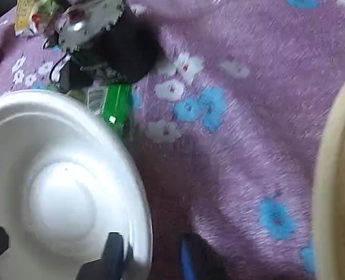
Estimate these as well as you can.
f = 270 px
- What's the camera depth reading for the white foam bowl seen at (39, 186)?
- ~0.151 m
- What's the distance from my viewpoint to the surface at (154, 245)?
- ~0.136 m
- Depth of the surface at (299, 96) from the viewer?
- ~0.144 m
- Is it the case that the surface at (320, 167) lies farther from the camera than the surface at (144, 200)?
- nope
